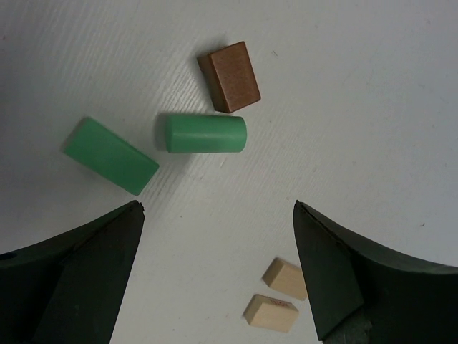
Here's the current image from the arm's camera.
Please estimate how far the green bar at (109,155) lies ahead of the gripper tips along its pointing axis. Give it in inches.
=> 2.2 inches
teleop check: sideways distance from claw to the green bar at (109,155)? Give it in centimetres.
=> left by 8.0 centimetres
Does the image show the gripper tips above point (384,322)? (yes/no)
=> yes
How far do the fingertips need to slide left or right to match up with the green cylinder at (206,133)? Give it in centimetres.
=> left by 1.1 centimetres
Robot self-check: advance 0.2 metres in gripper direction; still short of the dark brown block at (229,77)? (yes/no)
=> no
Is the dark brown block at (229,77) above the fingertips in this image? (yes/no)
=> yes
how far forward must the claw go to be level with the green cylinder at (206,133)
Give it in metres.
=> 0.075 metres
